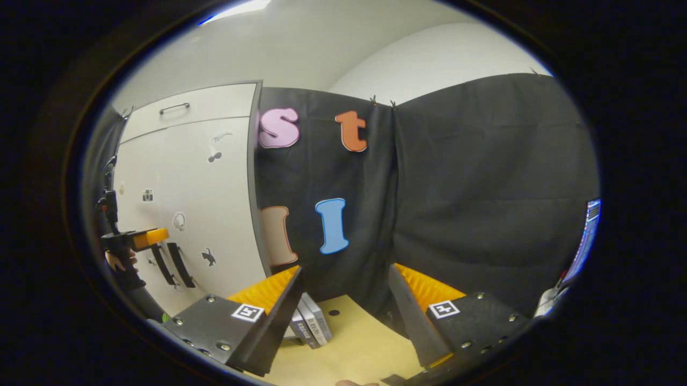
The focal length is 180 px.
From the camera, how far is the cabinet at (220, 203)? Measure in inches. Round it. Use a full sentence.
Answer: In this image, the depth of the cabinet at (220, 203) is roughly 13 inches.
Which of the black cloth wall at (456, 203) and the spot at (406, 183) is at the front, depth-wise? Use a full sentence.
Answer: Of the black cloth wall at (456, 203) and the spot at (406, 183), the lower depth value goes to the black cloth wall at (456, 203).
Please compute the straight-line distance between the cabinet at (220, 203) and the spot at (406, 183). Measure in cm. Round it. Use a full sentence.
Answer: The vector from the cabinet at (220, 203) to the spot at (406, 183) has a length of 86 centimetres.
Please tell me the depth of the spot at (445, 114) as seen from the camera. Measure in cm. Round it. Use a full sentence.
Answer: Measured from the camera, the spot at (445, 114) is 70 centimetres away.
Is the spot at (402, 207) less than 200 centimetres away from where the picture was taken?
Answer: Yes.
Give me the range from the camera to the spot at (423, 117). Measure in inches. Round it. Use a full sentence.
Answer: The camera is separated from the spot at (423, 117) by 32 inches.
